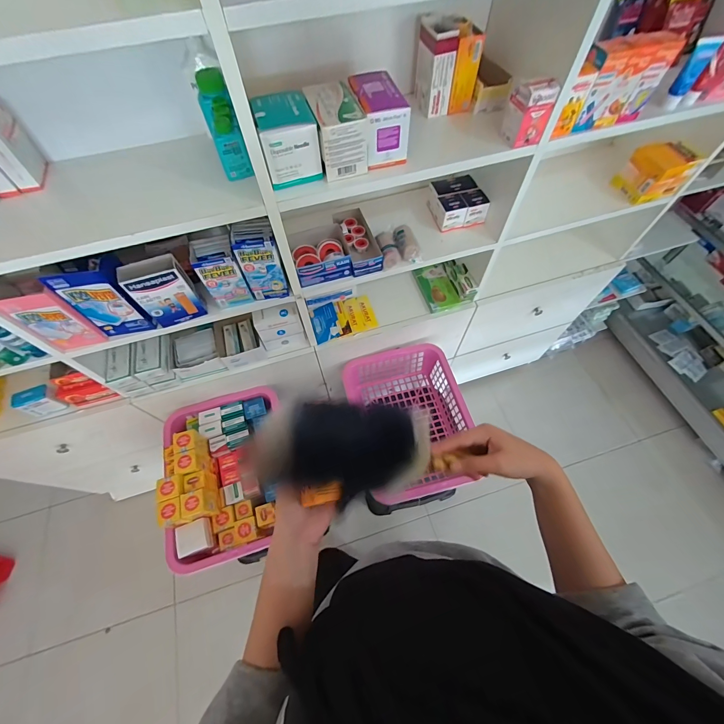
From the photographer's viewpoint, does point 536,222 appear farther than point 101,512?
No

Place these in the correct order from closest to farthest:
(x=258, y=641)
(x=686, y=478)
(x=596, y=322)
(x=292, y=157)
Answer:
(x=258, y=641) < (x=292, y=157) < (x=686, y=478) < (x=596, y=322)

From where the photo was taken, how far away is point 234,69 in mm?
372

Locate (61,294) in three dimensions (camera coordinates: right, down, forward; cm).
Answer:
(-51.4, -11.5, 55.7)

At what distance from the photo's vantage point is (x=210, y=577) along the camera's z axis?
49.58 inches

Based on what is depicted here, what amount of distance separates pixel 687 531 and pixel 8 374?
2344 millimetres

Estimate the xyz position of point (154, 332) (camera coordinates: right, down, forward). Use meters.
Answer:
(-0.433, -0.062, 0.677)

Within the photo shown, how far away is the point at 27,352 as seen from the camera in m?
0.632

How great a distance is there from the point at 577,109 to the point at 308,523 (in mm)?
767

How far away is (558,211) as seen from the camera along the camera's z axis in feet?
3.423

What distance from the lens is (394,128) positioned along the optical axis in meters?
0.508

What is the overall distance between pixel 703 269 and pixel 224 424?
2108 millimetres

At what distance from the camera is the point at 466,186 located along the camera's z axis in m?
0.815

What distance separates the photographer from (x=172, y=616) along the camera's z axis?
3.780 feet

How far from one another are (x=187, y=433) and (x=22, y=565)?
3.663 feet

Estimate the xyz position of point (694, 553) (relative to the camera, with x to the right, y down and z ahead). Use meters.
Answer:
(1.300, 0.749, 1.268)

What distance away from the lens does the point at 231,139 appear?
0.502 m

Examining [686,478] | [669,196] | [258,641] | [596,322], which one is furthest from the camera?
[596,322]

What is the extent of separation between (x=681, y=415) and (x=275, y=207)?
180.4 centimetres

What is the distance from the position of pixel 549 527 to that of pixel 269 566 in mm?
327

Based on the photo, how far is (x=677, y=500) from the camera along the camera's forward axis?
4.246ft

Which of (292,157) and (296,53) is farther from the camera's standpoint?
(296,53)

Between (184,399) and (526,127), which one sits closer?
(526,127)
